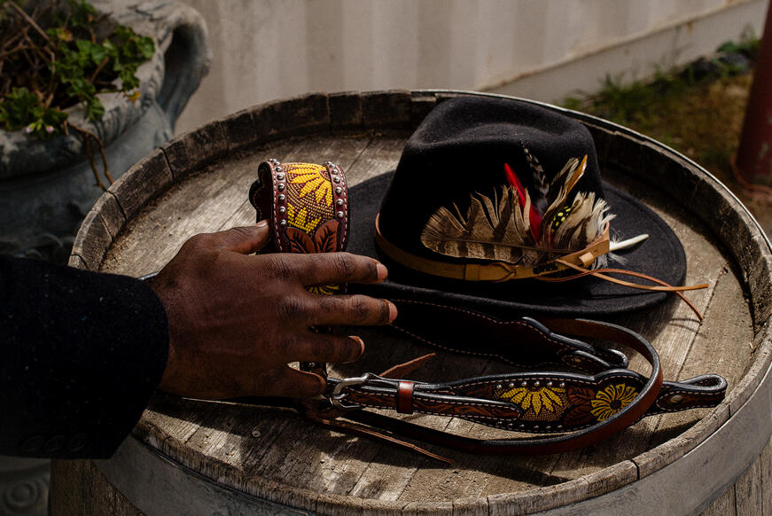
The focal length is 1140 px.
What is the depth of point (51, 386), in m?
0.821
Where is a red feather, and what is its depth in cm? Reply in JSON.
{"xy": [522, 201], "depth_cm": 100.1}
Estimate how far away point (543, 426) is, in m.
0.936
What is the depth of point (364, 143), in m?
1.294
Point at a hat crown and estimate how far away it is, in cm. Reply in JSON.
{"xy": [479, 160], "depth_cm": 100.1}
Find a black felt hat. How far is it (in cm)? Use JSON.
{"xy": [481, 174], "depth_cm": 100.3}
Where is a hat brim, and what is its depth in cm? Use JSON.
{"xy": [531, 291], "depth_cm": 103.0}
